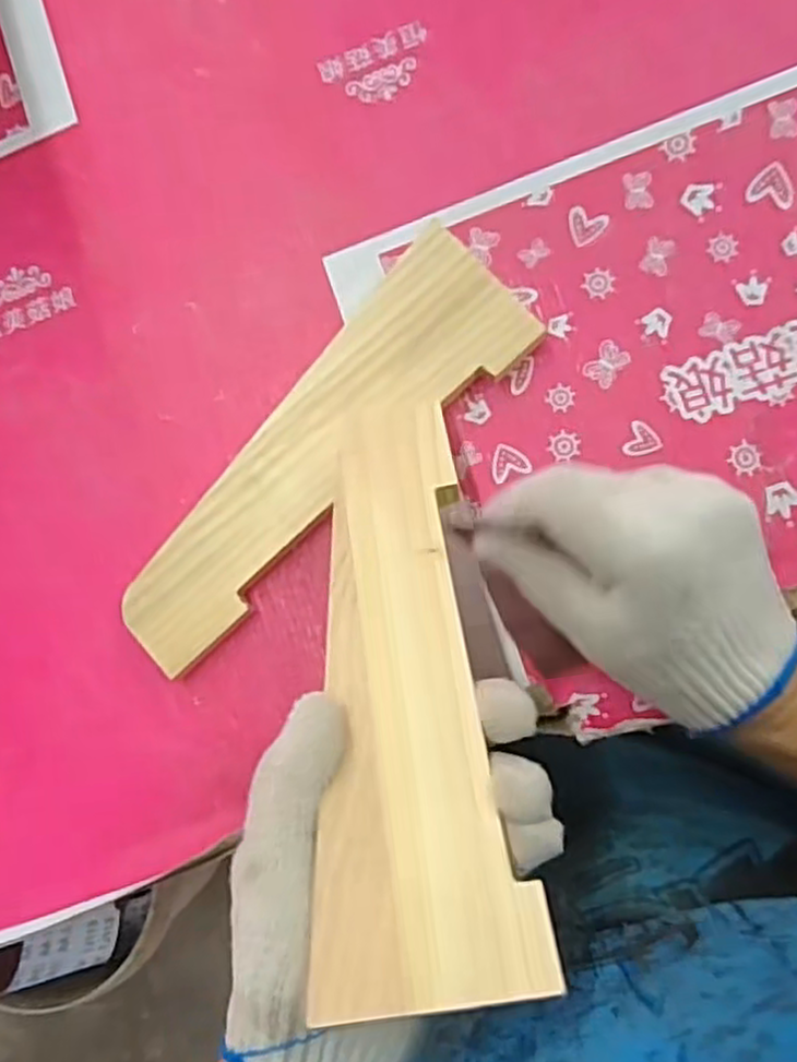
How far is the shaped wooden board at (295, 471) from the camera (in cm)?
38.8
